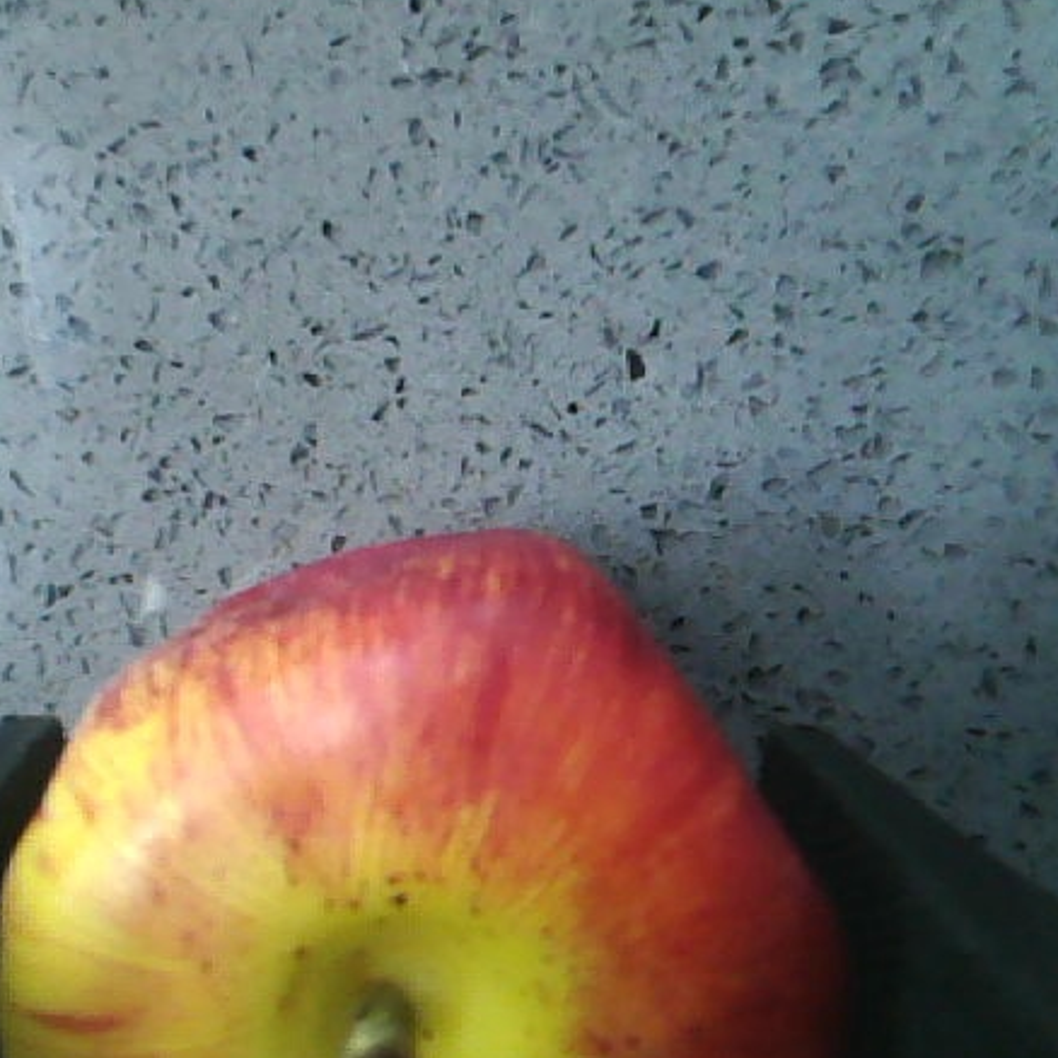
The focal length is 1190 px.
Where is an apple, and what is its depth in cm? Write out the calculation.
Location: (404, 849)
Edge pixels: (30, 828), (781, 828)
Size in the image = 781 - 30 = 751 px
Physical size ≈ 5.5 cm
Depth = focal length · physical size / size in the image = 1190 · 5.5 / 751 = 8.7 cm
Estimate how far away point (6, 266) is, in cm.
15.8
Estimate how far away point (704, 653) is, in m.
0.154
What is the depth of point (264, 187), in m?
0.156
